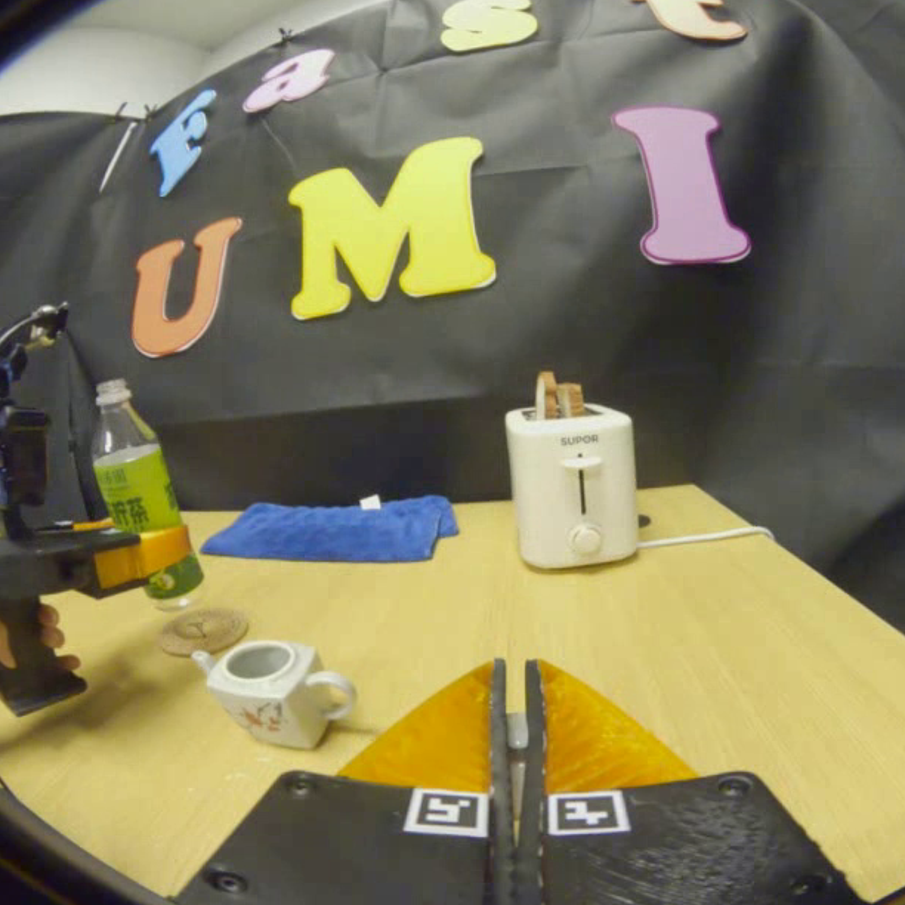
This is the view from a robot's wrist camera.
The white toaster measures 12.0 cm across.
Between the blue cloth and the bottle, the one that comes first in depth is the bottle.
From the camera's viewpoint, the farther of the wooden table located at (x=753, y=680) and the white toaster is the white toaster.
